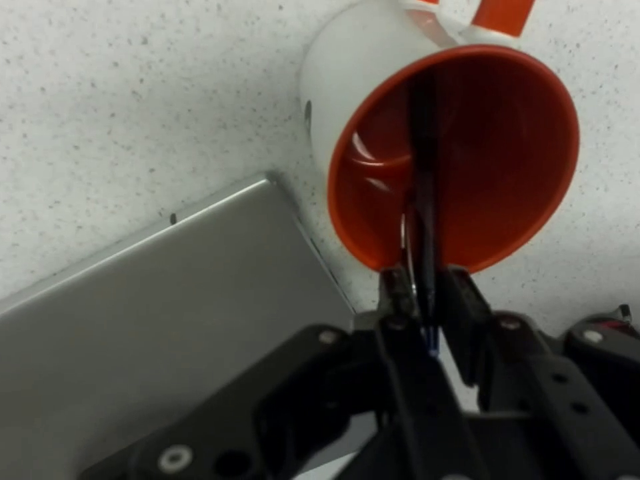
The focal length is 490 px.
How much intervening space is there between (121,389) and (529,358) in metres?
0.26

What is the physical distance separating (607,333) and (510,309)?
0.722ft

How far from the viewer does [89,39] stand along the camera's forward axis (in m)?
0.21

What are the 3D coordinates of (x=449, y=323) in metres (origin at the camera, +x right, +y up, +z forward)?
(0.042, -0.027, 0.159)

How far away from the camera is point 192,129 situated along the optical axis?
0.23 m

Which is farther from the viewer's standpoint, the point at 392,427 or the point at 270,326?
the point at 270,326

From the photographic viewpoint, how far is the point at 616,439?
77mm

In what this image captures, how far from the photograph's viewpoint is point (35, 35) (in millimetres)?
204

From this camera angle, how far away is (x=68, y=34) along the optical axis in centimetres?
20.5

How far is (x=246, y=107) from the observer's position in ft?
0.76

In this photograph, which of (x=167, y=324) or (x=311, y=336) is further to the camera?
(x=167, y=324)

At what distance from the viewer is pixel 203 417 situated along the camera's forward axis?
94 millimetres

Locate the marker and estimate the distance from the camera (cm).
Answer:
(427, 180), 17.1 cm

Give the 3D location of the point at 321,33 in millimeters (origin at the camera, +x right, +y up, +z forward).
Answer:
(1, 90, 213)

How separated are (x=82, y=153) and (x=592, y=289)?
0.32 metres

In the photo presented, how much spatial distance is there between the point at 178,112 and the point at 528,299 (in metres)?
0.25

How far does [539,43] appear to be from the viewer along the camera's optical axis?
231 millimetres

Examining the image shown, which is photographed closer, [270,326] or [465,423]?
[465,423]
